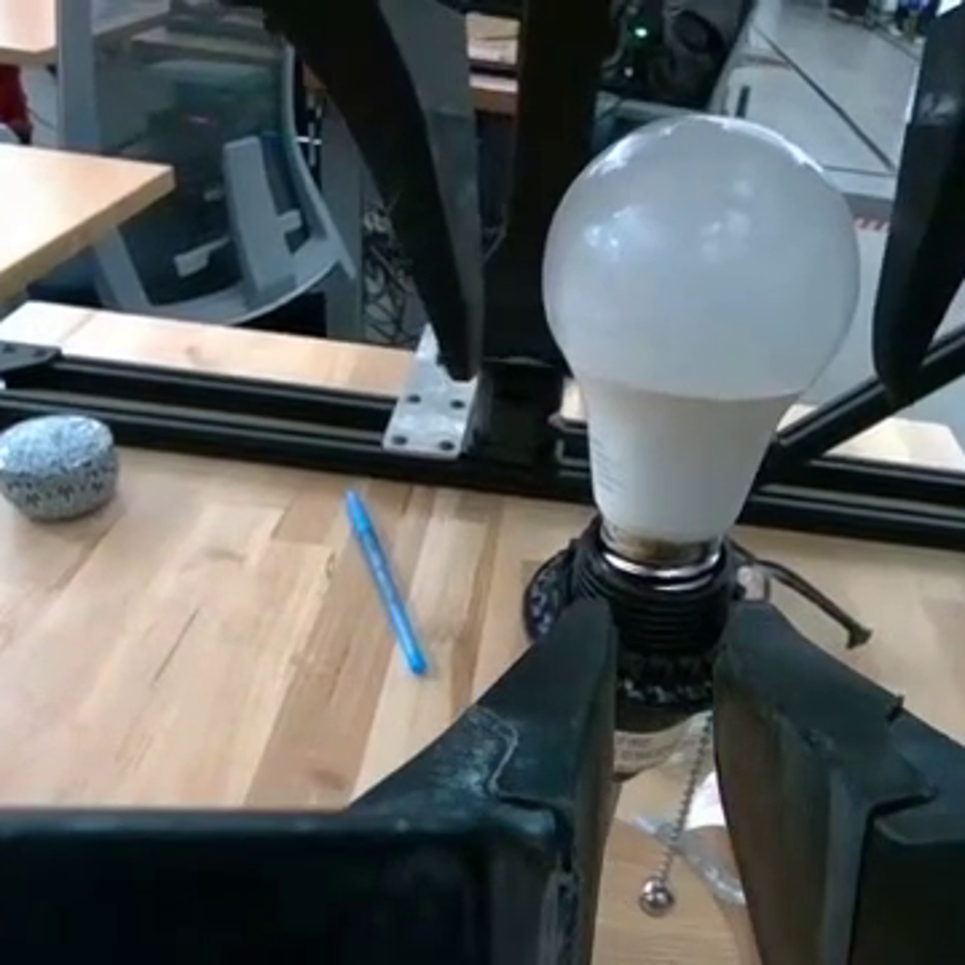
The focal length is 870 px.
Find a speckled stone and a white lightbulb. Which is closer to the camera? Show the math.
Speckled stone: at (52, 454), depth ≈ 47.9 cm
White lightbulb: at (700, 258), depth ≈ 14.4 cm
Compare the depths: 14.4 < 47.9
Closer: white lightbulb
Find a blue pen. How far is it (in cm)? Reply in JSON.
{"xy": [355, 499], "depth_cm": 53.8}
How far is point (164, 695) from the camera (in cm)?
40.5
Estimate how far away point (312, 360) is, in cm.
67.1
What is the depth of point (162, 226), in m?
1.304
